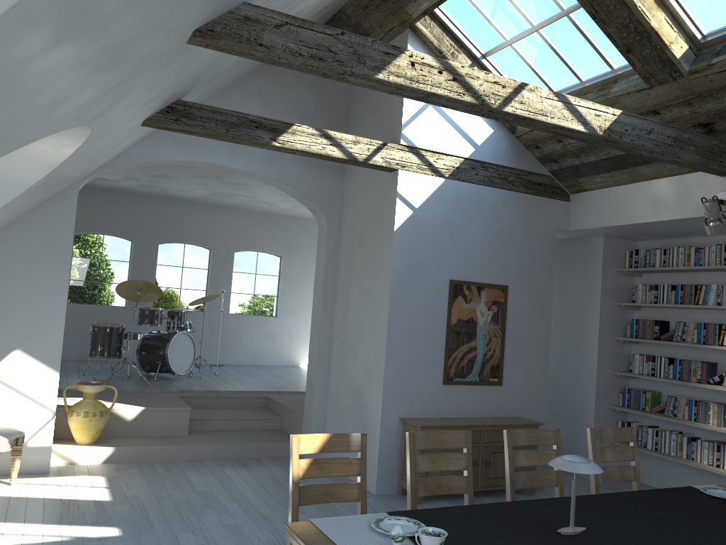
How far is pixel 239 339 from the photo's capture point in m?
11.9

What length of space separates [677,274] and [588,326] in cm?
111

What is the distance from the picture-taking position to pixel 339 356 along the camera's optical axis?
22.6ft

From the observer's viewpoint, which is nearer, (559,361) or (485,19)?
(485,19)

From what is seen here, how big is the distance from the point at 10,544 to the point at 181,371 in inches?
197

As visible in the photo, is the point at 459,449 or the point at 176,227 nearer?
the point at 459,449

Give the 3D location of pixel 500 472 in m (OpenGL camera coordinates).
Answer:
(1.34, -1.94, -6.12)

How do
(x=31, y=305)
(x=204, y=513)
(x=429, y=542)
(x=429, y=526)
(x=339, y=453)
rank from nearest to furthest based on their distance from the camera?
(x=429, y=542) → (x=429, y=526) → (x=204, y=513) → (x=31, y=305) → (x=339, y=453)

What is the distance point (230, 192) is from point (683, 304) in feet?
22.3

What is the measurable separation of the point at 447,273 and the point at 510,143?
5.24 feet

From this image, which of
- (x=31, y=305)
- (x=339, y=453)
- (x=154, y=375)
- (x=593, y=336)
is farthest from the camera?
(x=154, y=375)

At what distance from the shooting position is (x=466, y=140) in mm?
6426

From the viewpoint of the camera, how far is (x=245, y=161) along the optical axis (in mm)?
6697

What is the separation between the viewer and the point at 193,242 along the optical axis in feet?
37.8

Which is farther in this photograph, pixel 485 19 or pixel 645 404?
pixel 645 404

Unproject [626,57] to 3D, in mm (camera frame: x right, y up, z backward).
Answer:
(2100, 1710, -5014)

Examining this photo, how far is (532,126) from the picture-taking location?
444 cm

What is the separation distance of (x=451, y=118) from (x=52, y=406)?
4727 millimetres

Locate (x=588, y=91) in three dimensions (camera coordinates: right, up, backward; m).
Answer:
(2.10, 1.68, -5.85)

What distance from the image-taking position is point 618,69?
5545 millimetres

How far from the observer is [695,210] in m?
5.64

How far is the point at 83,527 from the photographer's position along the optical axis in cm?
455

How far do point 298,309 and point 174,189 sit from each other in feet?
11.3
